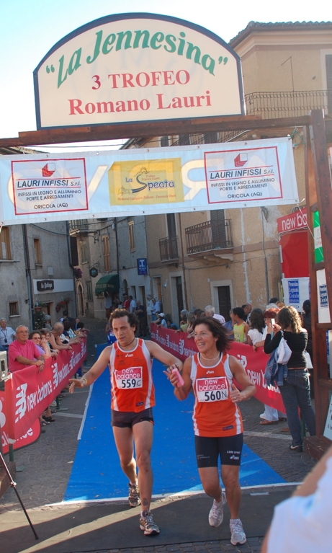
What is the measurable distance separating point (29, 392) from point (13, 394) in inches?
34.6

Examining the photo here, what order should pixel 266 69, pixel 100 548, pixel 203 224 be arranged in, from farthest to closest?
pixel 203 224, pixel 266 69, pixel 100 548

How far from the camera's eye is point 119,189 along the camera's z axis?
236 inches

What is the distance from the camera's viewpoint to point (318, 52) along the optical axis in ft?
65.5

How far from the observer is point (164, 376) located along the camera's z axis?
47.5 feet

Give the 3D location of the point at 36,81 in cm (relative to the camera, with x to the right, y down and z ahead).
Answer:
(-150, -224, 591)

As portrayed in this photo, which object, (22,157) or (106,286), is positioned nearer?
(22,157)

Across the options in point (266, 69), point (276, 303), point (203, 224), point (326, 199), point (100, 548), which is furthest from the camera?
point (203, 224)

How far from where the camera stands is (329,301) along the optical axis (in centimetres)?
560

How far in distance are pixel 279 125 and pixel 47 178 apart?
273 centimetres

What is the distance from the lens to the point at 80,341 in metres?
15.1

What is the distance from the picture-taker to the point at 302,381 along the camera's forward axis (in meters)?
6.44

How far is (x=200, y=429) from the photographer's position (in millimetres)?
4328

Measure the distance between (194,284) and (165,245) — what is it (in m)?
3.94

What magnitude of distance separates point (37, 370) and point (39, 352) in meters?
1.32

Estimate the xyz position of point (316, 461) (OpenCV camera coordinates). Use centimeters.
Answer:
(176, 217, 598)

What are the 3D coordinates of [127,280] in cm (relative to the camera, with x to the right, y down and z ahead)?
(-277, 31, 3706)

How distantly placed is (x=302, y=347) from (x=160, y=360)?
242 centimetres

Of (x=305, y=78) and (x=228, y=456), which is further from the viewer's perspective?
(x=305, y=78)

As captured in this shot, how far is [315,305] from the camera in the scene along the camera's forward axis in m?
6.12

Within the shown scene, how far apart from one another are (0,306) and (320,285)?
17.4 metres

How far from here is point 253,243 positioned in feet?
64.4

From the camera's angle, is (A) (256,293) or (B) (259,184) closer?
(B) (259,184)
